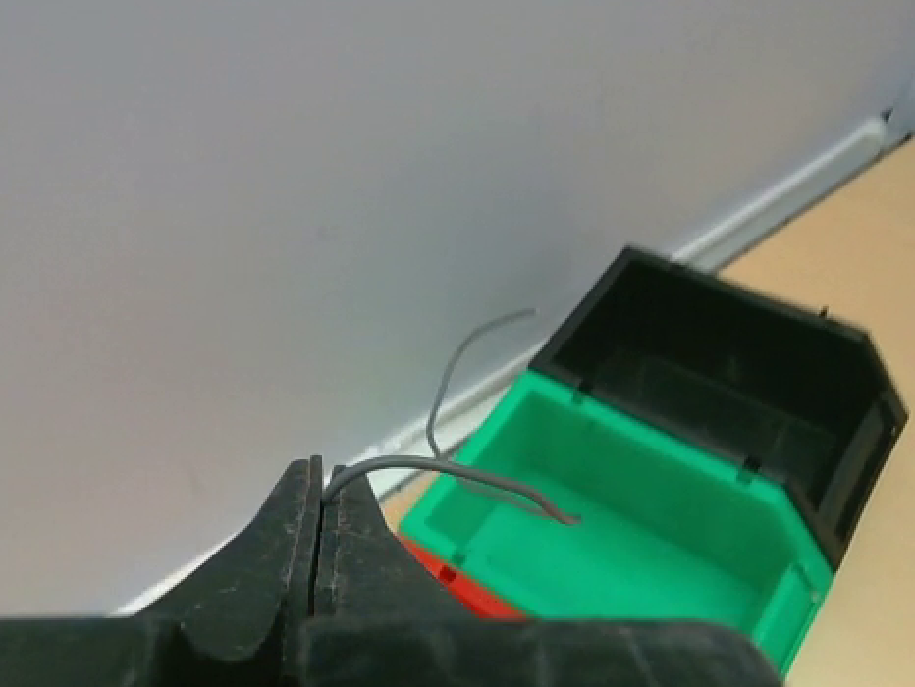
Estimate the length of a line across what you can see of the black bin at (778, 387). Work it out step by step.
Physical span ≈ 18.1 cm
Edges: (596, 285), (880, 467)
Apparent span = √((880 − 596)² + (467 − 285)²) = 337 px
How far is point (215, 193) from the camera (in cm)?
31.4
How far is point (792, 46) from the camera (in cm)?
50.1
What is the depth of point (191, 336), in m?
0.354
